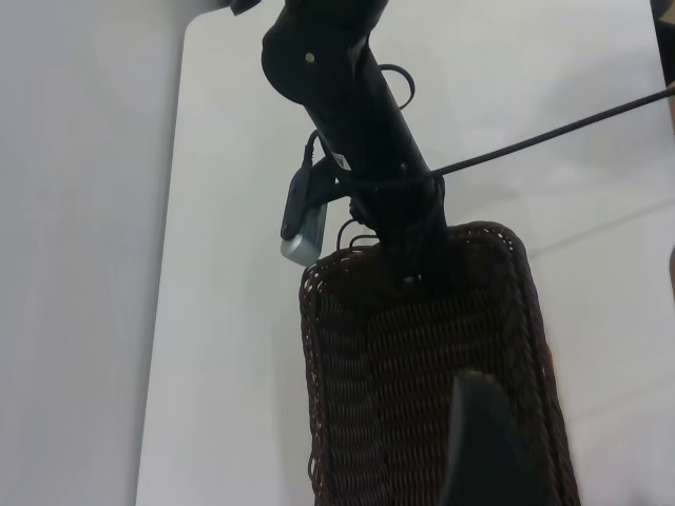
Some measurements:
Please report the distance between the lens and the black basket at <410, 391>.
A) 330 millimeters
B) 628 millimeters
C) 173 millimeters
B

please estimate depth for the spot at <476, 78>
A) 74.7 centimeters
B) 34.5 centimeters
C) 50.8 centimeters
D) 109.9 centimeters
A

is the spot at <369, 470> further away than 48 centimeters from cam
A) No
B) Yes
B

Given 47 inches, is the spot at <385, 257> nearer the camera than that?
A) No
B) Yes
B

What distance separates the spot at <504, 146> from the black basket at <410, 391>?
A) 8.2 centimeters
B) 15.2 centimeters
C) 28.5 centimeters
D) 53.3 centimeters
C

